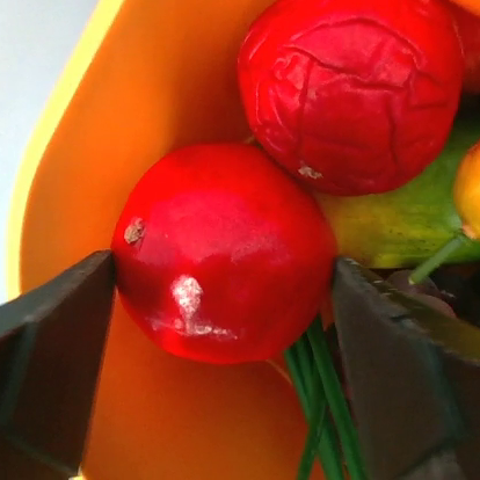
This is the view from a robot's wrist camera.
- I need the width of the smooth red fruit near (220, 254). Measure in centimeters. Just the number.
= 6.8
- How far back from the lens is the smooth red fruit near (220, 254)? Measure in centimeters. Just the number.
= 12.0
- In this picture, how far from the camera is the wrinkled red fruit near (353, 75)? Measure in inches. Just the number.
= 4.5
